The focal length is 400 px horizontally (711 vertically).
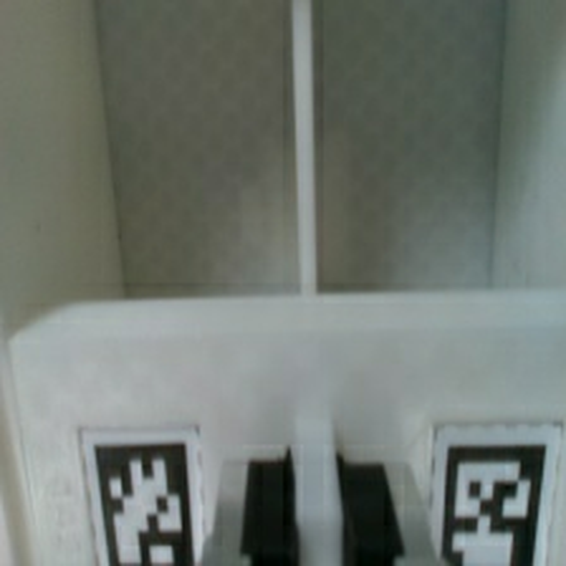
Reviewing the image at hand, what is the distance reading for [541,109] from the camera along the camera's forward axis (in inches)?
4.17

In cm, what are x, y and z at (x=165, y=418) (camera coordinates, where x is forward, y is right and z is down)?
(7.1, -2.2, 1.4)

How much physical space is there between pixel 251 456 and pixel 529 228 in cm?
8.8

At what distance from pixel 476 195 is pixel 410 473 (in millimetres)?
77

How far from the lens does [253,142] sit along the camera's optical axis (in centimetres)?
12.6

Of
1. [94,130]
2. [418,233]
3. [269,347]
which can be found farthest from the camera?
[418,233]

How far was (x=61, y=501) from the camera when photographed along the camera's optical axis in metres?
0.074

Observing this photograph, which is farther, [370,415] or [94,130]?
[94,130]

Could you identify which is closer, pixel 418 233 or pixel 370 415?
pixel 370 415

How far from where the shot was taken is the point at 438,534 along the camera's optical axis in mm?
74

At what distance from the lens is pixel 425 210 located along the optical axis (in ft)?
0.423

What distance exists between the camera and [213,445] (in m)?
0.072

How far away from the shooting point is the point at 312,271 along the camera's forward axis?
0.428 ft

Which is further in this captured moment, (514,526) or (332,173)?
(332,173)

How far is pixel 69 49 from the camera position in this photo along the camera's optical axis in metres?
0.092

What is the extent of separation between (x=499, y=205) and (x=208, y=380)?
3.98 inches

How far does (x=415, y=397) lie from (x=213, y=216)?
0.081 metres

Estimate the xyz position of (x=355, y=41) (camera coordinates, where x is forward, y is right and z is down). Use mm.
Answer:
(121, 21, -40)

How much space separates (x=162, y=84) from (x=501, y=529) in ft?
0.371

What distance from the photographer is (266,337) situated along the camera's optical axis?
0.223 ft

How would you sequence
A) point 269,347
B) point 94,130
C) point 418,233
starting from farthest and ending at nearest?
point 418,233
point 94,130
point 269,347

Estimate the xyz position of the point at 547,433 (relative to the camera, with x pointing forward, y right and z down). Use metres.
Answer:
(0.081, 0.052, 0.018)

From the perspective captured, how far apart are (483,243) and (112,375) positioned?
4.45 inches
